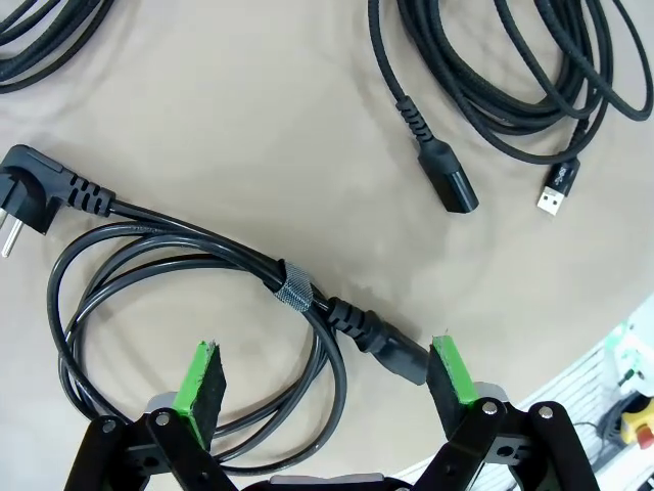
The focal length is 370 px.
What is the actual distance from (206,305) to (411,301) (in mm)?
100

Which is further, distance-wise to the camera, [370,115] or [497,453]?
[370,115]

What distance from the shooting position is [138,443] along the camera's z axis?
0.084 metres

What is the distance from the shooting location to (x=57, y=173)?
0.123 m

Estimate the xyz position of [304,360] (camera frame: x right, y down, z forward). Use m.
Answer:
(-0.011, 0.056, 0.184)

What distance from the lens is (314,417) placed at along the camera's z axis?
0.647ft

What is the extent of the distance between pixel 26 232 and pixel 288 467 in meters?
0.199

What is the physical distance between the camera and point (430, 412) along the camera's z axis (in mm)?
211

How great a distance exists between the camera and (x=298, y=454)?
19.9cm

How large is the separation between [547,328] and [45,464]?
14.69 inches

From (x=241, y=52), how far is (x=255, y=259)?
8.5 cm

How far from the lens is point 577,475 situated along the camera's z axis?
0.063 m

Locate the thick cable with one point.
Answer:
(154, 230)

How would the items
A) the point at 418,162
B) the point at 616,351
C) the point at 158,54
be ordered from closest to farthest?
the point at 158,54 < the point at 418,162 < the point at 616,351

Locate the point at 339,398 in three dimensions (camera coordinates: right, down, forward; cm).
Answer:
(0.7, 7.3, 17.6)

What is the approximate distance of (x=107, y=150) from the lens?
0.138 m

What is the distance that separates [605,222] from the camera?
0.189 m

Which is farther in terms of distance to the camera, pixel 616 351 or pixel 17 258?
pixel 616 351
